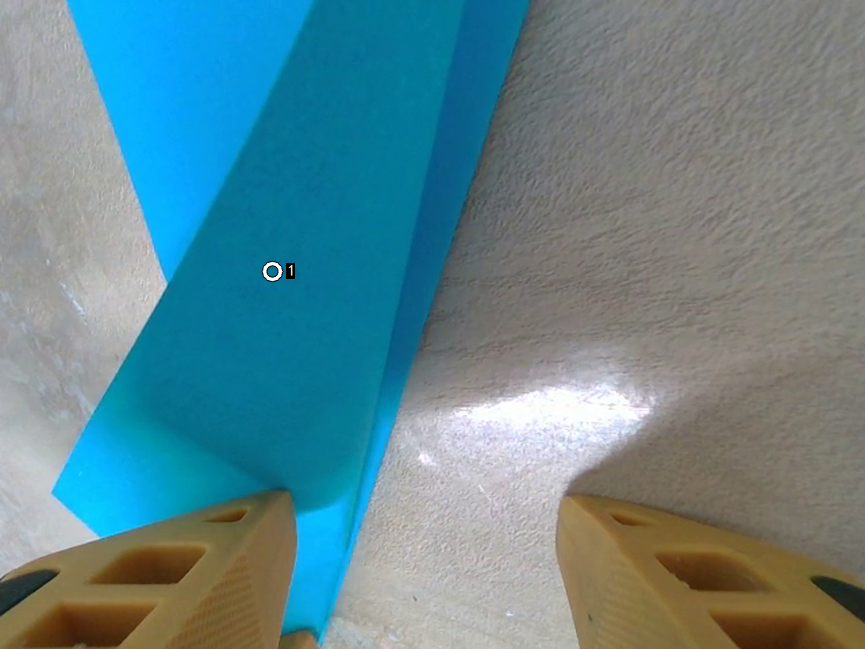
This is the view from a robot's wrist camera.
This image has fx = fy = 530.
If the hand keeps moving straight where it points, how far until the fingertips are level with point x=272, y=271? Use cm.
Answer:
0.8 cm
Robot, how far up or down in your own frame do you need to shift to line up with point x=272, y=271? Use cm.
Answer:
Up: 4.2 cm
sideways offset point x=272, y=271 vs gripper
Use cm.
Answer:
Left: 2.5 cm
